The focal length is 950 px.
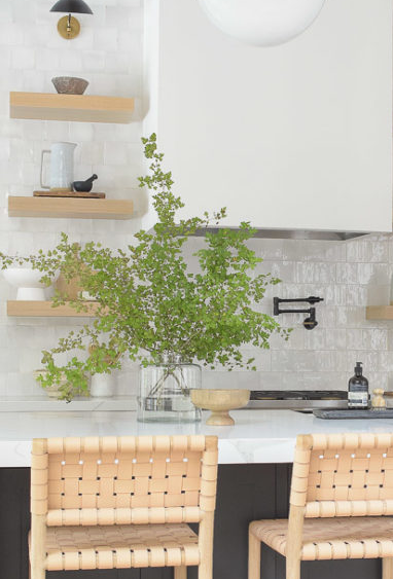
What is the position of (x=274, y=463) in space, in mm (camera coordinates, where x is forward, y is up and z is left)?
(2717, -501, -223)

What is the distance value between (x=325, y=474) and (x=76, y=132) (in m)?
3.06

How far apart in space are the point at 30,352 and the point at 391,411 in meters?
2.26

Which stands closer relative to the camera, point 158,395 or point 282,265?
point 158,395

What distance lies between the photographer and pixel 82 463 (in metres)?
2.22

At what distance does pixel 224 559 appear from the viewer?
109 inches

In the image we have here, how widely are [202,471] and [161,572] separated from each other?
60 cm

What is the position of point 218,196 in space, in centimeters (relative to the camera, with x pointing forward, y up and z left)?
(437, 42, -10)

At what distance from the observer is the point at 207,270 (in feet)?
10.1

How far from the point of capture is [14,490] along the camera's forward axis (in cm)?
271

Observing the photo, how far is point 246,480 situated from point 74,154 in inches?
98.9

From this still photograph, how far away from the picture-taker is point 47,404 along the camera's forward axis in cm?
447

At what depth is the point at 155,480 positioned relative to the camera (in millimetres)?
2270

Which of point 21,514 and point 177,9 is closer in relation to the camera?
point 21,514

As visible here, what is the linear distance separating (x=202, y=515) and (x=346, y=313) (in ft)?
9.75

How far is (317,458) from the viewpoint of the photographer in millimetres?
2317

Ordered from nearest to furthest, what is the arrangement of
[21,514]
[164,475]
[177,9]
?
[164,475] < [21,514] < [177,9]

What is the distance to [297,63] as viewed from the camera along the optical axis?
14.6 ft

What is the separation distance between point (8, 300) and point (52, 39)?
1.36m

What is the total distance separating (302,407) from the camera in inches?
177

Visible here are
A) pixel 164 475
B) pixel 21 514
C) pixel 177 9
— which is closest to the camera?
pixel 164 475

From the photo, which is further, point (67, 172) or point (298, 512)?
point (67, 172)

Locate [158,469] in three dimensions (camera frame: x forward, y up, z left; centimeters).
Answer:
(227, -43, 9)
